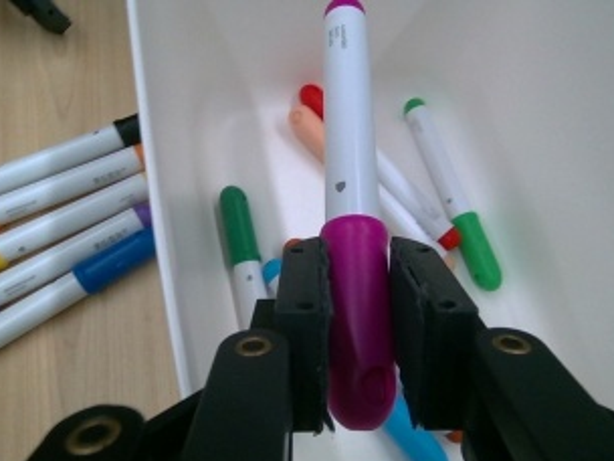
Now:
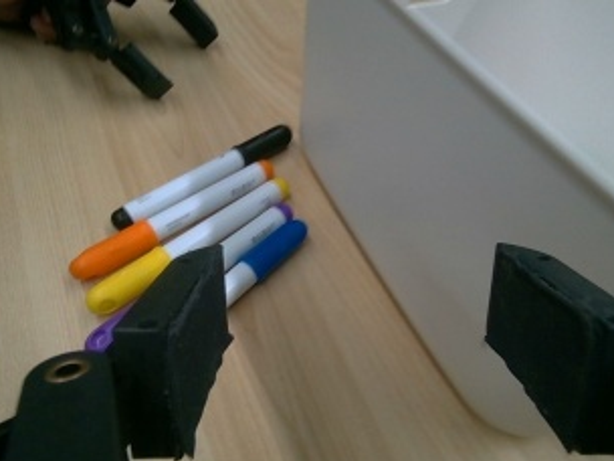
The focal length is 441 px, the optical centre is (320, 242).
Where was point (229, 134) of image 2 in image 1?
[128, 95]
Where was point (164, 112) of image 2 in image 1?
[63, 53]
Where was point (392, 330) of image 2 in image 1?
hidden
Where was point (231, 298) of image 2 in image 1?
[48, 310]
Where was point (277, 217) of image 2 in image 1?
[132, 221]
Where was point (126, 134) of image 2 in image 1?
[10, 77]
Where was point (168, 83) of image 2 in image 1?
[66, 20]
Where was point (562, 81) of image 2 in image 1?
[515, 118]
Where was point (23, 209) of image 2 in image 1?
out of view
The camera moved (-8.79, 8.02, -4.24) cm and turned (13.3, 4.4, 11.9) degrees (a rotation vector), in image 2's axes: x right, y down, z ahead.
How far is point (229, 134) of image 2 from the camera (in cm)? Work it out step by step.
In image 1: (128, 95)
Lens distortion: small
With the camera's turn undone = (128, 95) rotated by (-13.3, -4.4, -11.9) degrees = (79, 244)
Shift in x = 79 - 229 = -150 px
Pixels from centre = 79 - 320 = -241 px
Depth = (focal length × move right - pixels from centre × move ahead) / shift = (441 × (-8.79) - (-241) × (-4.24)) / (-150) = (-3876.39 - 1021.84) / (-150) = -4898.23 / (-150) = 32.7 cm
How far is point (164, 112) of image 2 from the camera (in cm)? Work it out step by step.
In image 1: (63, 53)
Lens distortion: small
With the camera's turn undone = (63, 53) rotated by (-13.3, -4.4, -11.9) degrees = (8, 217)
Shift in x = 8 - 164 = -156 px
Pixels from centre = 8 - 320 = -312 px
Depth = (focal length × move right - pixels from centre × move ahead) / shift = (441 × (-8.79) - (-312) × (-4.24)) / (-156) = (-3876.39 - 1322.88) / (-156) = -5199.27 / (-156) = 33.3 cm
